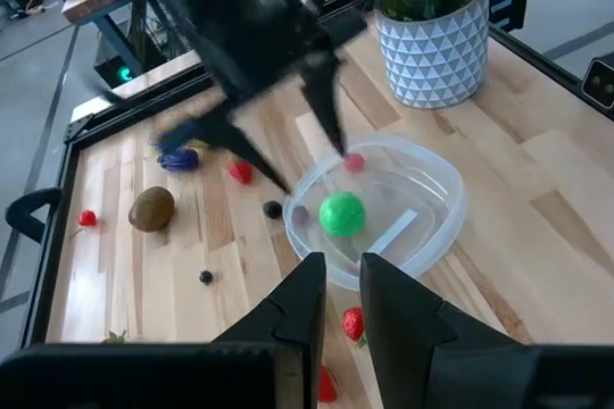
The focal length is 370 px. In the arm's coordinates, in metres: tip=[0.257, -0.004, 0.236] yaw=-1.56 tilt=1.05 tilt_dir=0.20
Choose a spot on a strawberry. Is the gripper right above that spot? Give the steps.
Strawberry: pixel (351, 319)
Going straight down, the gripper lands: below the picture
Error right in the picture: about -0.050 m
Error up in the picture: about 0.074 m
Picture right, in the arm's axes = (cos(yaw), sin(yaw)) = (cos(-1.56), sin(-1.56)) = (0.011, -1.000)
Picture up, in the arm's axes = (-sin(yaw), cos(yaw)) = (1.000, 0.011)
Move = error right * picture right + error up * picture up = -0.050 * (0.011, -1.000) + 0.074 * (1.000, 0.011) = (0.073, 0.051) m
Target = tip + move = (0.257, -0.004) + (0.073, 0.051) = (0.330, 0.047) m
Length of the move = sqrt(0.073^2 + 0.051^2) = 0.089 m
Lined up (within 0.02 m)? 0.089 >= 0.02, so no
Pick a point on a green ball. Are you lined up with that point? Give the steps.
Green ball: pixel (341, 215)
Going straight down, the gripper lands: below the picture
Error right in the picture: about -0.051 m
Error up in the picture: about 0.182 m
Picture right, in the arm's axes = (cos(yaw), sin(yaw)) = (cos(-1.56), sin(-1.56)) = (0.011, -1.000)
Picture up, in the arm's axes = (-sin(yaw), cos(yaw)) = (1.000, 0.011)
Move = error right * picture right + error up * picture up = -0.051 * (0.011, -1.000) + 0.182 * (1.000, 0.011) = (0.181, 0.053) m
Target = tip + move = (0.257, -0.004) + (0.181, 0.053) = (0.438, 0.049) m
Length of the move = sqrt(0.181^2 + 0.053^2) = 0.189 m
Lined up (within 0.02 m)? 0.189 >= 0.02, so no
